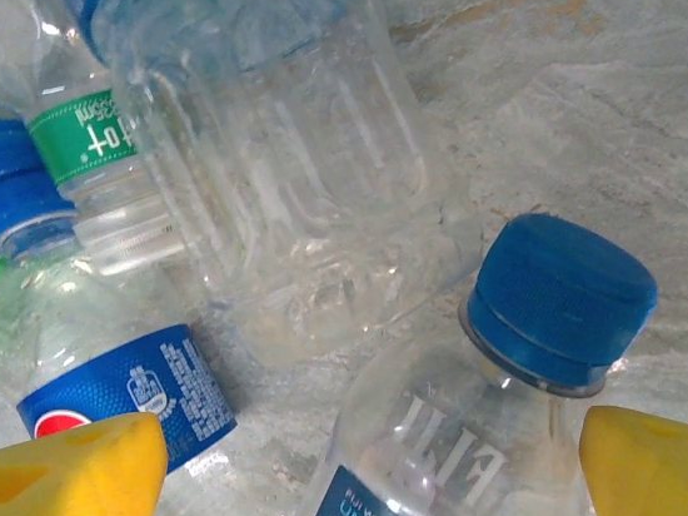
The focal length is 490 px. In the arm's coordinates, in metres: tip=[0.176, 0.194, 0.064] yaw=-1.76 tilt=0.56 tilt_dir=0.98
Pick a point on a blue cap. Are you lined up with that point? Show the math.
Blue cap: at (23, 198)
Where the gripper would land: (456, 345)
Gap right in the picture ≈ -0.141 m
Gap up in the picture ≈ 0.038 m
Picture right, in the arm's axes = (cos(yaw), sin(yaw)) = (cos(-1.76), sin(-1.76)) = (-0.188, -0.982)
Picture up, in the arm's axes = (-sin(yaw), cos(yaw)) = (0.982, -0.188)
Move = gap right * picture right + gap up * picture up = -0.141 * (-0.188, -0.982) + 0.038 * (0.982, -0.188) = (0.064, 0.131) m
Goal = tip + move = (0.176, 0.194) + (0.064, 0.131) = (0.240, 0.325) m
Distance to move = sqrt(0.064^2 + 0.131^2) = 0.146 m
Lined up (within 0.02 m)? 0.146 >= 0.02, so no
